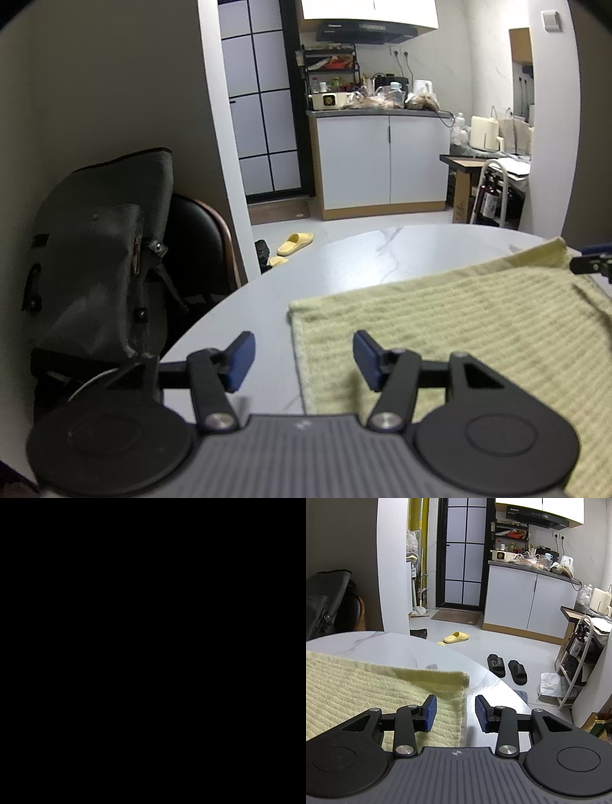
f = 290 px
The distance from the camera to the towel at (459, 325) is 7.1in.
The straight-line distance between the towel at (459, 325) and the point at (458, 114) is 100.7in.
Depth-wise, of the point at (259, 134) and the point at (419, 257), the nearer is the point at (419, 257).
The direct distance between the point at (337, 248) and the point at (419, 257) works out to 3.3in.
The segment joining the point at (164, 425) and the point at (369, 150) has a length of 74.4in.
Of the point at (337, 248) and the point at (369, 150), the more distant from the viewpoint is the point at (369, 150).
